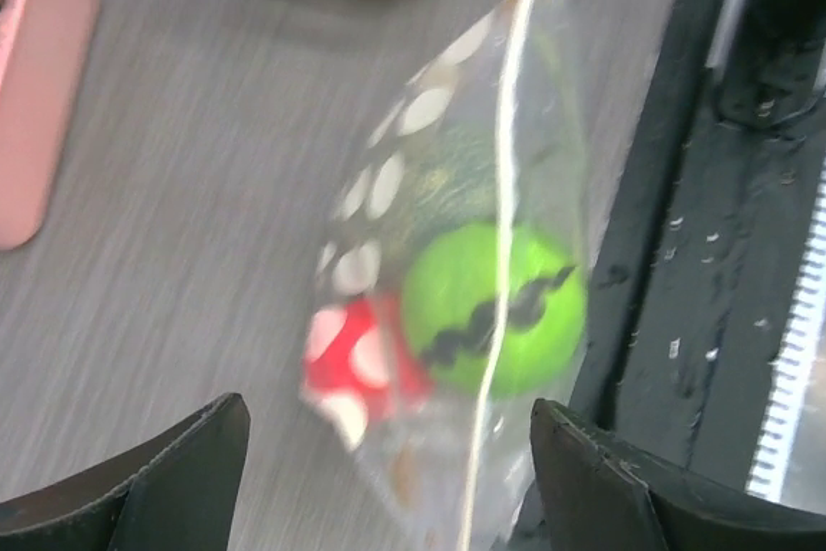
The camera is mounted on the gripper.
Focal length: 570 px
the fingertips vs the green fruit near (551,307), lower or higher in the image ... Lower
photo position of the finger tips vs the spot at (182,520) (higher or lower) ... Higher
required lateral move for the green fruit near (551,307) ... Right
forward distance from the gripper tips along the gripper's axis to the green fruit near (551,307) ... 7.1 centimeters
